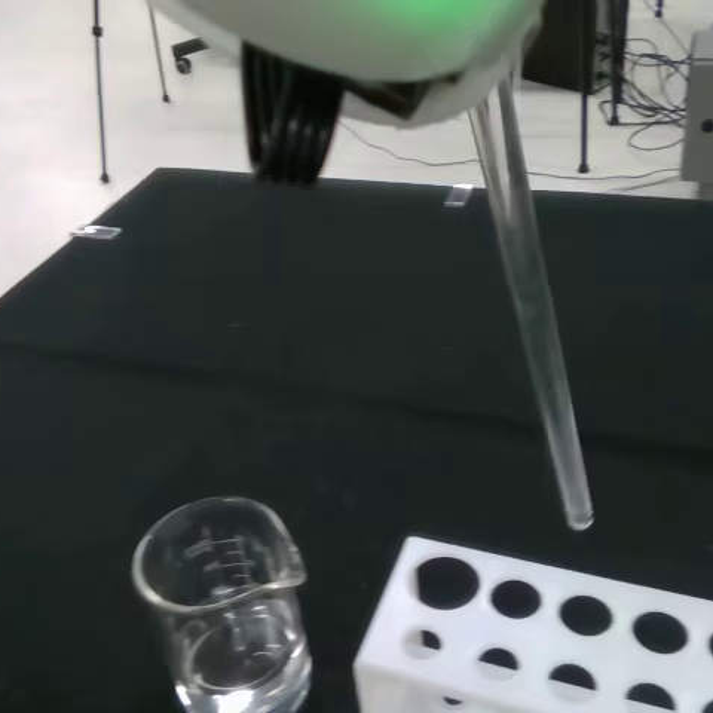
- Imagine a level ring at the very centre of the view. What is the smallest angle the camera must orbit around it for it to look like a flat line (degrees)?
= 36
